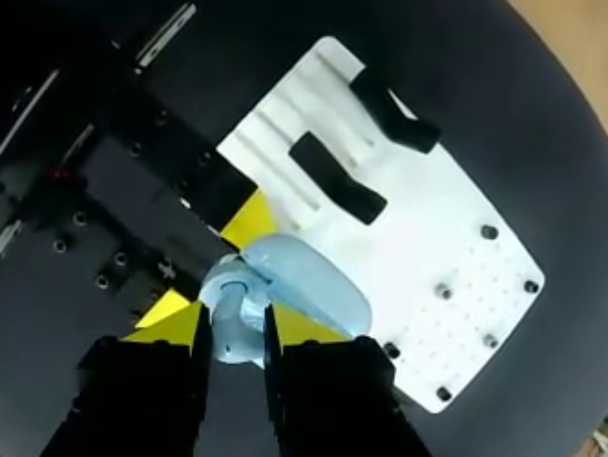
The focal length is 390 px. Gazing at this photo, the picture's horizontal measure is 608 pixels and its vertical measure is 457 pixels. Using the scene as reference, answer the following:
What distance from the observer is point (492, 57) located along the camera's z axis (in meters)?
0.283

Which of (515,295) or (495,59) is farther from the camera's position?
(515,295)

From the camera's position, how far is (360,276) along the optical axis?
27.9 cm

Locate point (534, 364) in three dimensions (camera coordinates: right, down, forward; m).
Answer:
(0.242, 0.150, 0.336)

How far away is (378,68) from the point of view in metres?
0.266

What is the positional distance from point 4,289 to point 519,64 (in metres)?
0.479

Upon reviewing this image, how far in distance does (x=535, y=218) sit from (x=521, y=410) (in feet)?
0.701

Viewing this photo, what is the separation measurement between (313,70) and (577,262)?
32.8cm

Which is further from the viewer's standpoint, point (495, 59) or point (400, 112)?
point (495, 59)

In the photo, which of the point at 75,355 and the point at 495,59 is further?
the point at 495,59

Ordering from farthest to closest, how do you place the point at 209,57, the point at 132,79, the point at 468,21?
1. the point at 468,21
2. the point at 209,57
3. the point at 132,79

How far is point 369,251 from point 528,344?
21.4 centimetres

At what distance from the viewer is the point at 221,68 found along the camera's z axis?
0.246 meters

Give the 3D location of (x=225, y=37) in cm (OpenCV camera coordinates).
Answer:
(-5.3, -13.3, 24.3)

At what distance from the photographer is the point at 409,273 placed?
11.26 inches

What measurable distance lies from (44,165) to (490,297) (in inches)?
12.87

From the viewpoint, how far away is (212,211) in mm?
120

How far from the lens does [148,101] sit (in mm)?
113

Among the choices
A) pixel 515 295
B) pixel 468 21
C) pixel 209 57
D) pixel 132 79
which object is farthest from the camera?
pixel 515 295

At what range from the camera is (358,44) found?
26.1 centimetres

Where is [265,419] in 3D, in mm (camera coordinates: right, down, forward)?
(-26, 159, 291)

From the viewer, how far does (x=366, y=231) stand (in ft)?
0.901

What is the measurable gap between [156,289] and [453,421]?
331 millimetres
